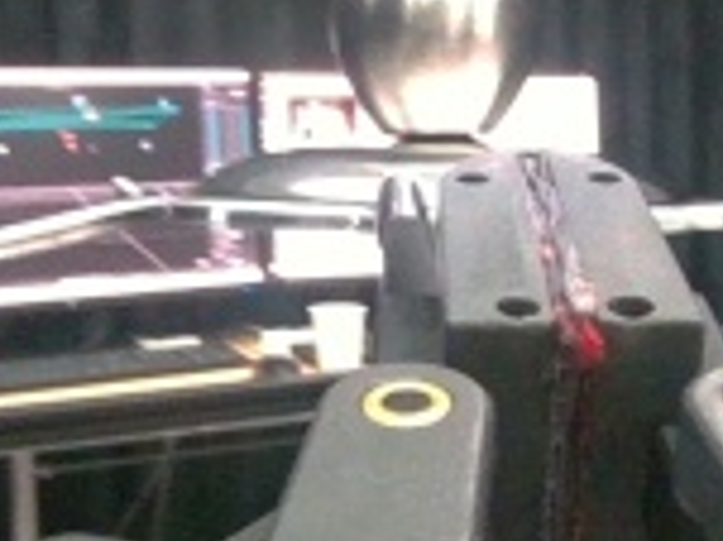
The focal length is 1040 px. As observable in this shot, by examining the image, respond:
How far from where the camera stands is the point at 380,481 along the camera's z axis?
0.066 m

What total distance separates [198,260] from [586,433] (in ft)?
5.184

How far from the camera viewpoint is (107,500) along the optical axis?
188.1 centimetres

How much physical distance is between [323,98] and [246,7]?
1.442ft

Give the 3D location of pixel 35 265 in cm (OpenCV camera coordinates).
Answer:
(-47.1, -1.0, 155.5)

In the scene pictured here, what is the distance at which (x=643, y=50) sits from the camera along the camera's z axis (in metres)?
2.344

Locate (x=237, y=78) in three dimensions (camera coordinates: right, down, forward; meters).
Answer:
(-0.194, -0.305, 1.651)

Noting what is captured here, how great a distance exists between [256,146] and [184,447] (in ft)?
1.951

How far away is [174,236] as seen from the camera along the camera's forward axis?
1624 millimetres

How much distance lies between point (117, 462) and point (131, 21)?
0.806 m

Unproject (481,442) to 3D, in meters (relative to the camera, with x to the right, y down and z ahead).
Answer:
(0.008, 0.011, 0.070)

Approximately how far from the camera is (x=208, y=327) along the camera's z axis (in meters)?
1.692

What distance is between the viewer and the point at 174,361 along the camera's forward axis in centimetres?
148.9

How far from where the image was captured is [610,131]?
2327 millimetres

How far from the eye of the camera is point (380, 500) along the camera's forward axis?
0.212 feet

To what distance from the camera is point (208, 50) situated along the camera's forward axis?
6.602 ft
